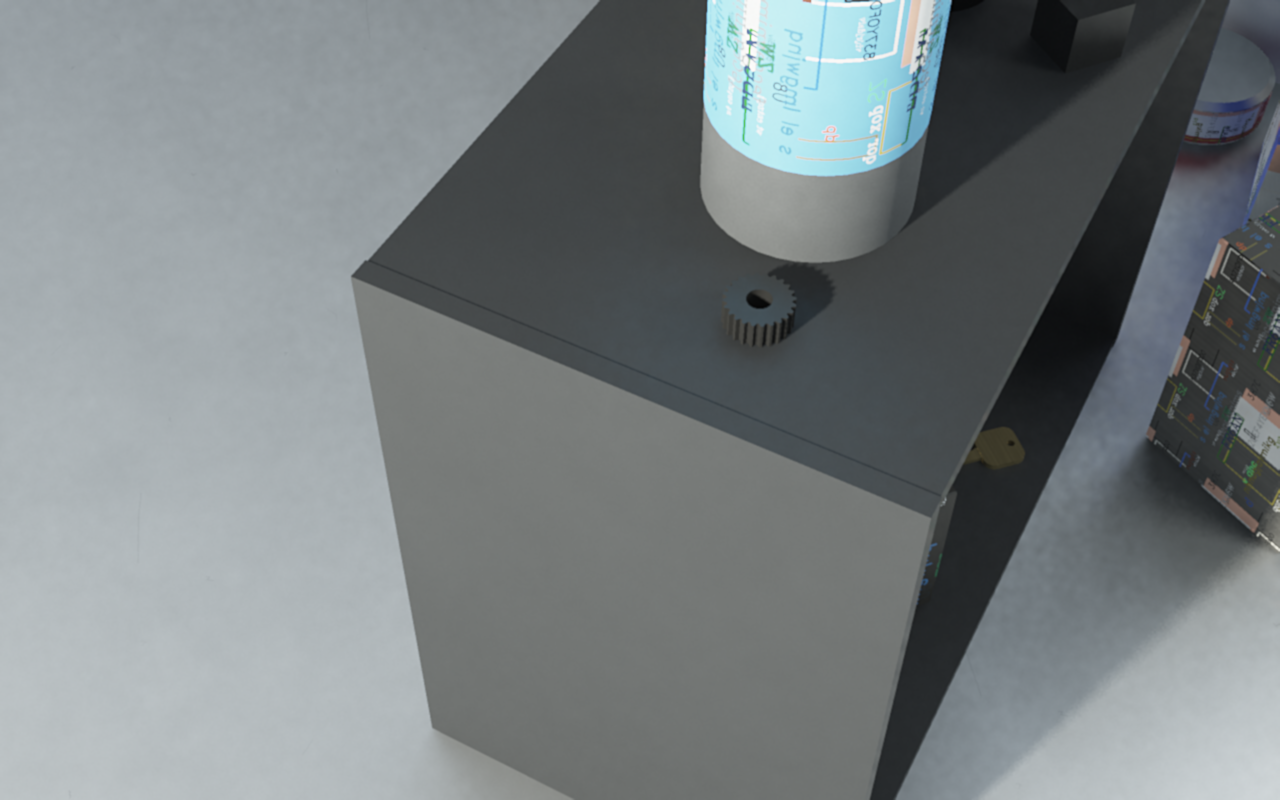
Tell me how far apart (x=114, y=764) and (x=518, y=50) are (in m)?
0.55

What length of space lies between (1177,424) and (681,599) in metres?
0.40

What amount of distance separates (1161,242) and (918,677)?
353 millimetres

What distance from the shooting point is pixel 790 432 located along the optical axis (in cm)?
53.1

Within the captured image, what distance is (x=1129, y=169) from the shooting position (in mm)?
875

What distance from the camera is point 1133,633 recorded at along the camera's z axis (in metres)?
0.85

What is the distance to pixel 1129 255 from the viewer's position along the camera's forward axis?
0.92 metres

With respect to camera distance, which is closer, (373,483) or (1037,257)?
(1037,257)

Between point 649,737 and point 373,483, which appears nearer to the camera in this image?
point 649,737

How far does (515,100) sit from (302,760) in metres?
0.35

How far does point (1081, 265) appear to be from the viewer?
3.071 feet

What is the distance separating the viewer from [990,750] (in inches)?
31.69

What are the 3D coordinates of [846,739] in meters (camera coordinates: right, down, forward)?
(0.076, 0.125, 0.626)

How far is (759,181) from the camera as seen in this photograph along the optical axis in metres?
0.56

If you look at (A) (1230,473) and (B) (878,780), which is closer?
(B) (878,780)

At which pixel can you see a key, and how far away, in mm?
[996, 449], 905 mm

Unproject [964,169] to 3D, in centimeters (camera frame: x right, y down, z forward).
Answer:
(11.6, -8.2, 60.8)

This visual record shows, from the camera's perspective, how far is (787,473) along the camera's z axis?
1.735 feet
